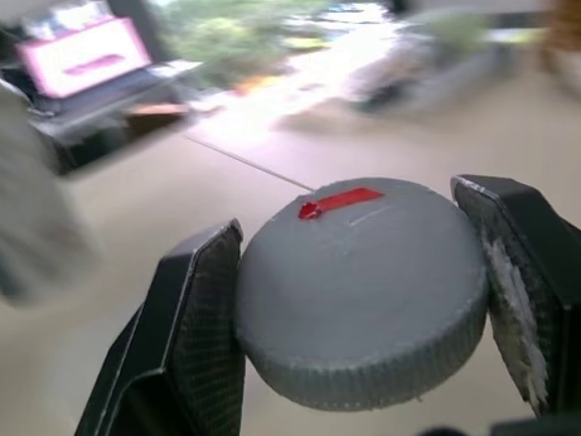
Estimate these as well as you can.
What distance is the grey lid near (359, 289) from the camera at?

82mm

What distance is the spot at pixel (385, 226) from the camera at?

91mm

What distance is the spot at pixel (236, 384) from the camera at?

83mm

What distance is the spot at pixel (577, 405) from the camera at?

63mm

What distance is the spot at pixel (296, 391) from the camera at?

77mm

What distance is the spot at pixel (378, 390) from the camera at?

72mm

